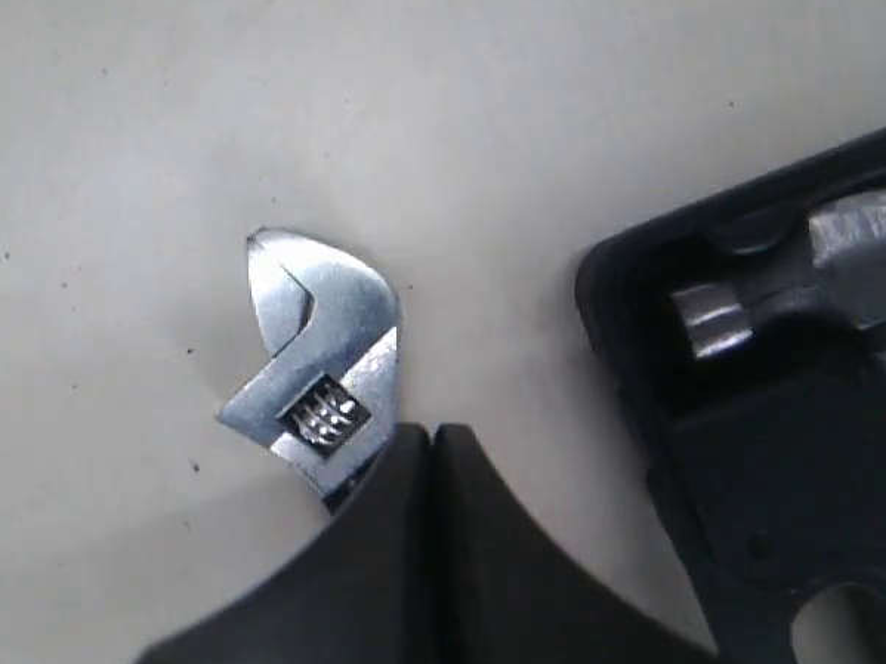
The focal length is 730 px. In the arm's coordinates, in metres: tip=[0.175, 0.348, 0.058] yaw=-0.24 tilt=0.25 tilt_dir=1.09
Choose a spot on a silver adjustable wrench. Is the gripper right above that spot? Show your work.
Silver adjustable wrench: at (315, 358)
Spot straight below the gripper: (398, 404)
Error right in the image ≈ -0.020 m
Error up in the image ≈ 0.012 m
Image right, in the arm's axes = (cos(yaw), sin(yaw)) = (cos(-0.24), sin(-0.24)) = (0.971, -0.238)
Image up, in the arm's axes = (-sin(yaw), cos(yaw)) = (0.238, 0.971)
Move = error right * image right + error up * image up = -0.020 * (0.971, -0.238) + 0.012 * (0.238, 0.971) = (-0.017, 0.016) m
Target = tip + move = (0.175, 0.348) + (-0.017, 0.016) = (0.158, 0.364) m
Length of the move = sqrt((-0.017)^2 + 0.016^2) = 0.023 m
Lined up (within 0.02 m)? 0.023 >= 0.02, so no
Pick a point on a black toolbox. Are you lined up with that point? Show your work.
Black toolbox: at (768, 460)
Spot straight below the gripper: (398, 404)
Error right in the image ≈ 0.077 m
Error up in the image ≈ -0.004 m
Image right, in the arm's axes = (cos(yaw), sin(yaw)) = (cos(-0.24), sin(-0.24)) = (0.971, -0.238)
Image up, in the arm's axes = (-sin(yaw), cos(yaw)) = (0.238, 0.971)
Move = error right * image right + error up * image up = 0.077 * (0.971, -0.238) + (-0.004) * (0.238, 0.971) = (0.074, -0.022) m
Target = tip + move = (0.175, 0.348) + (0.074, -0.022) = (0.249, 0.326) m
Length of the move = sqrt(0.074^2 + (-0.022)^2) = 0.077 m
Lined up (within 0.02 m)? 0.077 >= 0.02, so no
